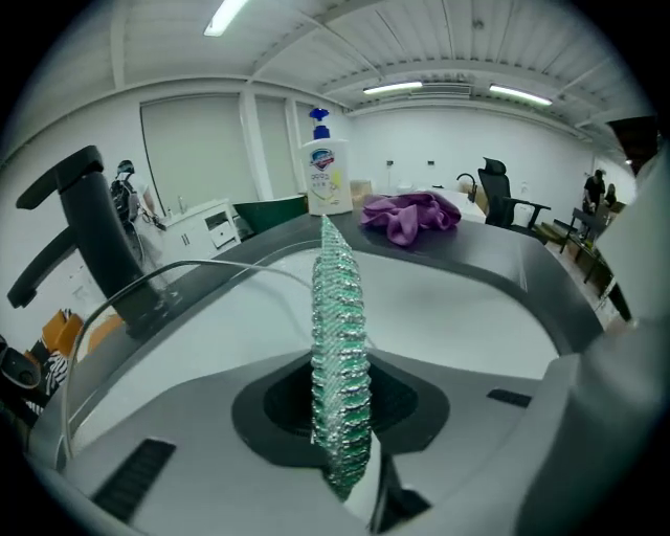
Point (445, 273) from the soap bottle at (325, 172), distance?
9.9 inches.
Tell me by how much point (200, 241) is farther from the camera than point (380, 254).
53.3 inches.
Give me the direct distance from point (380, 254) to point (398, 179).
189.3 inches.
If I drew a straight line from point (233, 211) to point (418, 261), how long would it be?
105.7 inches.
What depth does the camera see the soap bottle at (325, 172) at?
10.1 inches.
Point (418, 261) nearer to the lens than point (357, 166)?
Yes.
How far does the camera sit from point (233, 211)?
82.8 inches.
